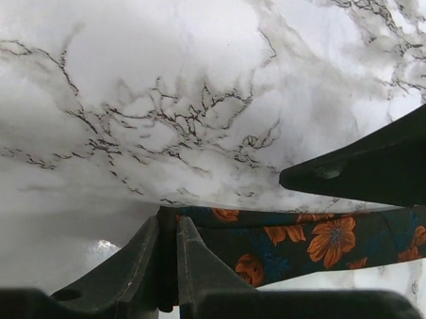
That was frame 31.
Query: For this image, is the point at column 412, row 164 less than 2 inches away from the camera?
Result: No
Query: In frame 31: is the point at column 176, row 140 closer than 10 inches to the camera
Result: Yes
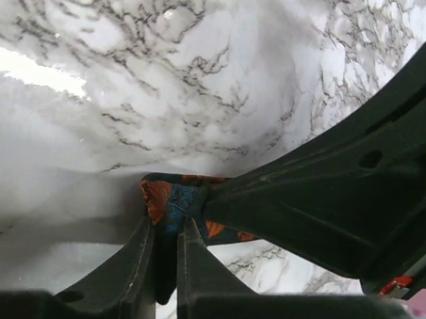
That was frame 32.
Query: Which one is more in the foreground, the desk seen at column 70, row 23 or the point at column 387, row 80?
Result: The desk seen at column 70, row 23
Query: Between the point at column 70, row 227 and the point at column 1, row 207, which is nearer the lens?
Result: The point at column 1, row 207
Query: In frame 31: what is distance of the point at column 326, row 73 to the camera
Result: 8.9 inches
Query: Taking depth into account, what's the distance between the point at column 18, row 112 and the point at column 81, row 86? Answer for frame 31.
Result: 1.0 inches
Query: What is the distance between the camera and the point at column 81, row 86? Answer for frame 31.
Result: 5.7 inches
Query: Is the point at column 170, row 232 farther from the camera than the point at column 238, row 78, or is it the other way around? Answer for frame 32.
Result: The point at column 238, row 78
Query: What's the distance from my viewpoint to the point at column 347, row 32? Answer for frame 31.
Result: 9.1 inches
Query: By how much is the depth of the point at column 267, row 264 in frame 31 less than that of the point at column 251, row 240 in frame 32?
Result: 1.6 inches
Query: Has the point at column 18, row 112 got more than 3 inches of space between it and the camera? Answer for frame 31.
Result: Yes
